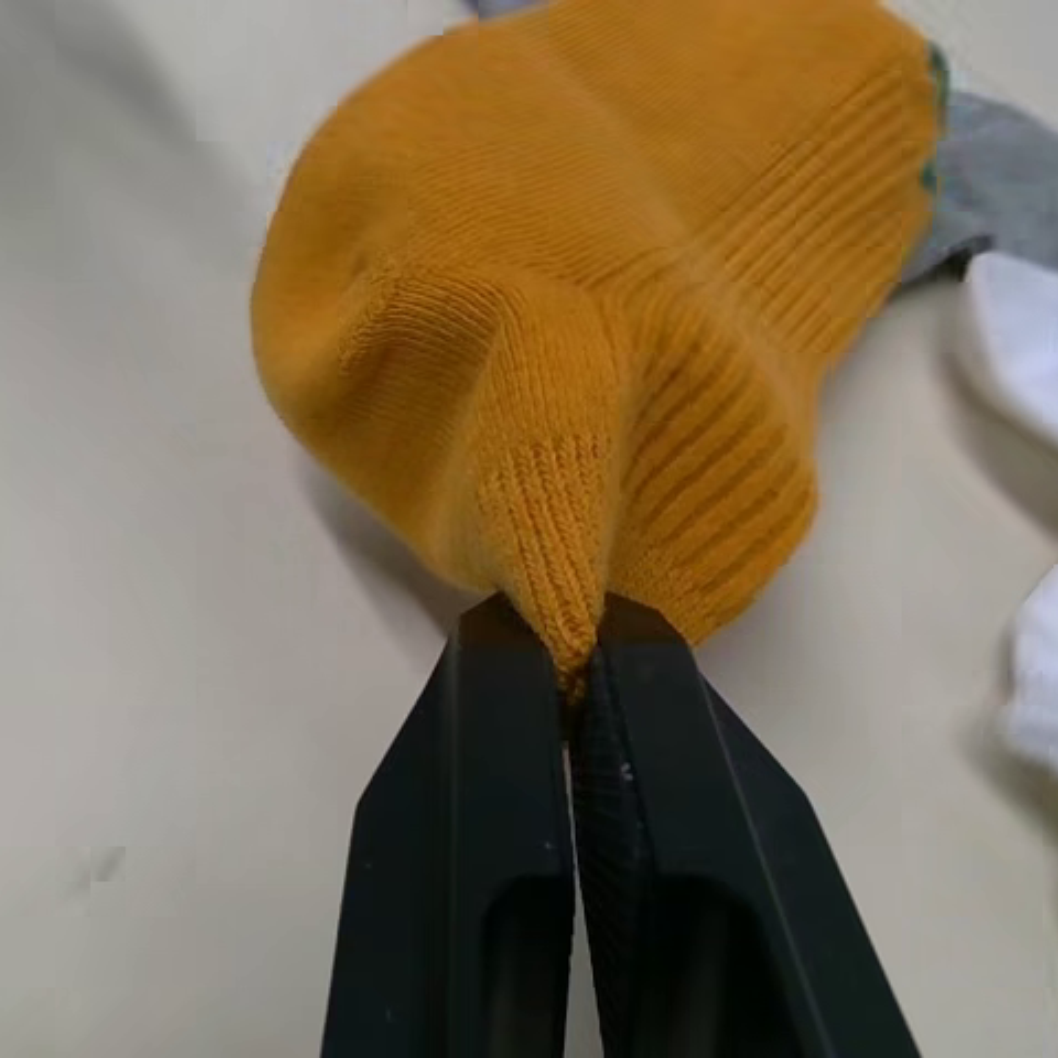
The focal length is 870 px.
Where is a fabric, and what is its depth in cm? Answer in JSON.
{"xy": [578, 254], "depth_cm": 10.6}
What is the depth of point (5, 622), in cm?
12.1
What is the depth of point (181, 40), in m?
0.20
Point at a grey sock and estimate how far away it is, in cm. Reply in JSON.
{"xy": [1019, 186], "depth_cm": 20.6}
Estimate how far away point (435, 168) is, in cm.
11.0
